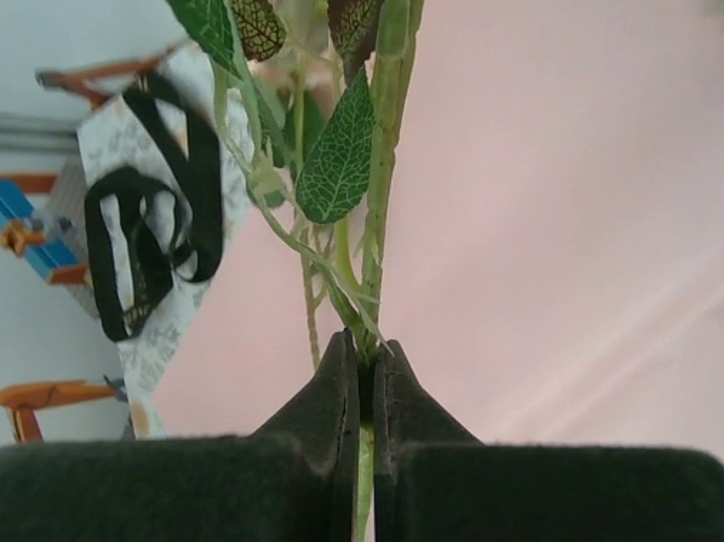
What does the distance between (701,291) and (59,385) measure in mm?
648

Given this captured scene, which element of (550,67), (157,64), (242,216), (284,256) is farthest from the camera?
(157,64)

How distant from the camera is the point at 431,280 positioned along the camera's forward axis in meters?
0.339

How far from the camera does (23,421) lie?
2.005 ft

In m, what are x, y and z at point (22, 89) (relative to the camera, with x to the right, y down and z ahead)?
(-0.334, -0.179, 0.559)

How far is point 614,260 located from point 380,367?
0.192 metres

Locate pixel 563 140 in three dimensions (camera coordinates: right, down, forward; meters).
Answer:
(0.100, -0.065, 0.277)

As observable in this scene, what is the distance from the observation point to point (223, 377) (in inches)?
19.67

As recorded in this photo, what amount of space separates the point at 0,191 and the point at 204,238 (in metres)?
0.313

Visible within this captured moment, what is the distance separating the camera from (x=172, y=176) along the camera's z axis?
512mm

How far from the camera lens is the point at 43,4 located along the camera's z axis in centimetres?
42.2

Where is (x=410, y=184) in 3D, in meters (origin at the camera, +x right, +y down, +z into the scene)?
(0.030, -0.053, 0.343)

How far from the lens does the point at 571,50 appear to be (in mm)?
270

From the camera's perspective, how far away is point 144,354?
59.1 cm

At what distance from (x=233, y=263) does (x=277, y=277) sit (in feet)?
0.184

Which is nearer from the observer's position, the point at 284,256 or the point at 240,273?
the point at 284,256

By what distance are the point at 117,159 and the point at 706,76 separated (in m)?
0.526

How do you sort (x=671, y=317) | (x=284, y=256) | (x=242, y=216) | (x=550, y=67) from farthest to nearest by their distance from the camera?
(x=242, y=216) → (x=284, y=256) → (x=550, y=67) → (x=671, y=317)

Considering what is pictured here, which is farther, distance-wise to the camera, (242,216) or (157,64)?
(157,64)

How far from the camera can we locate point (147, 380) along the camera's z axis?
23.33 inches

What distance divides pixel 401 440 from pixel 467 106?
26.3cm

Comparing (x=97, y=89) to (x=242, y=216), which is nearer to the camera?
(x=242, y=216)

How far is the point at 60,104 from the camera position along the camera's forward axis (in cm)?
60.9
